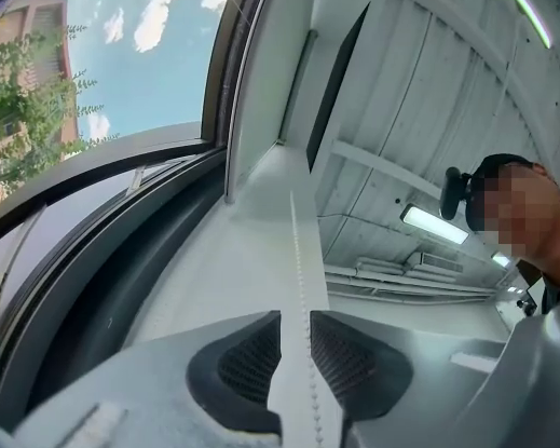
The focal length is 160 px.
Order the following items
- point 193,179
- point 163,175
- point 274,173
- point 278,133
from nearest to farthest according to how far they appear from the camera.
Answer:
point 163,175
point 193,179
point 274,173
point 278,133

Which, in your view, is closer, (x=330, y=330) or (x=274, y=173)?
(x=330, y=330)

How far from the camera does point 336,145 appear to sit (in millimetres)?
1115

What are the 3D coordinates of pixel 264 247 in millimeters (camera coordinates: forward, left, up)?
(266, 25, -39)

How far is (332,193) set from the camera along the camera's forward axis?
1514mm

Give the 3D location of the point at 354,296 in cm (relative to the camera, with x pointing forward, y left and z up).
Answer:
(182.8, -94.0, -91.7)

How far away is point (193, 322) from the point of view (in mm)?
151

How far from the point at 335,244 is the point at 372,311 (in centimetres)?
108.1

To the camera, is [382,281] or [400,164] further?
[382,281]

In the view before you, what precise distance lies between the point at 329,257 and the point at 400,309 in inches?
54.86

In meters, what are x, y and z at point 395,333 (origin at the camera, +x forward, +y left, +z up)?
(0.060, -0.057, -0.054)

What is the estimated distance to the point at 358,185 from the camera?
4.706 feet

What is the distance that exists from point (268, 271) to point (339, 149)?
1.193 metres

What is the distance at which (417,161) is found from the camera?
3.959ft

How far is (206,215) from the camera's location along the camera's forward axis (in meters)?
0.298

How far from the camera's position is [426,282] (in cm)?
167.2

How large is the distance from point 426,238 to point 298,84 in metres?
2.205

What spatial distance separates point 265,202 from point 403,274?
2.234 meters

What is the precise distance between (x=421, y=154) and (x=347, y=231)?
3.583 feet

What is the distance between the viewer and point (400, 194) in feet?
4.664

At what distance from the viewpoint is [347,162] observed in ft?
4.372

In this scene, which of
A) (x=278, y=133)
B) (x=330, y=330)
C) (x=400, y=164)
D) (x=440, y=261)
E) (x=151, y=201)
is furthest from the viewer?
(x=440, y=261)

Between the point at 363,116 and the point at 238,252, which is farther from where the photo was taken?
the point at 363,116
